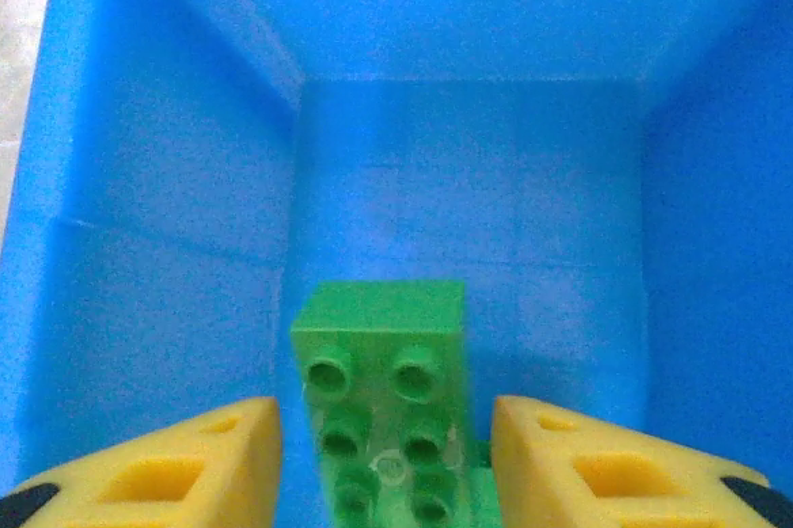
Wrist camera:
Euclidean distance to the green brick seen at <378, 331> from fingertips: 1.9cm
